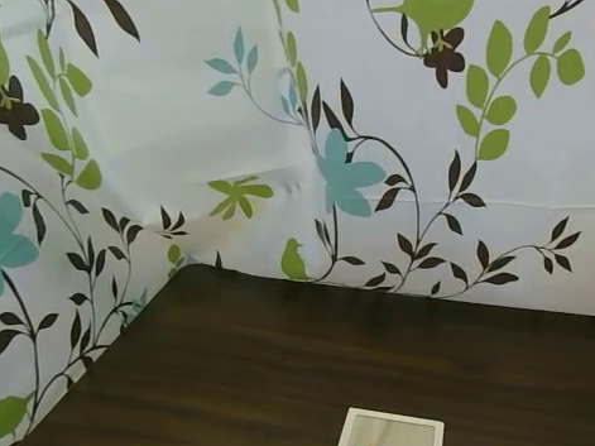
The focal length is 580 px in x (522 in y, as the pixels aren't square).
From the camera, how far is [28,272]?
0.606 m

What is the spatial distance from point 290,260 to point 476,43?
16.68 inches

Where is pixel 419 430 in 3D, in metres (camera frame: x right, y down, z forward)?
(0.136, 0.257, 0.630)

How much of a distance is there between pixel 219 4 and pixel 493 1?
0.282 meters

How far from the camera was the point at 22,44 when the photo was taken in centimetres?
51.6

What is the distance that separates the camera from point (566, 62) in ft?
1.799

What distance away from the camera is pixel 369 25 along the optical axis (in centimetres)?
56.5

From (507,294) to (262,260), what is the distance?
1.186ft

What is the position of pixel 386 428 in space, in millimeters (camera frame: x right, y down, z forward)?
(100, 256, 639)

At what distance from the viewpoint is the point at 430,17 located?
0.552 metres

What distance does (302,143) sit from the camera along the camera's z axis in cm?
75.5

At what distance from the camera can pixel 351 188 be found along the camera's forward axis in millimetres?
683

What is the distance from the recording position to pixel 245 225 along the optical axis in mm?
876

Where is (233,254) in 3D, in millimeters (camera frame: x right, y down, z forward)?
(-98, 55, 915)

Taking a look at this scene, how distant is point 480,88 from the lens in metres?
0.579
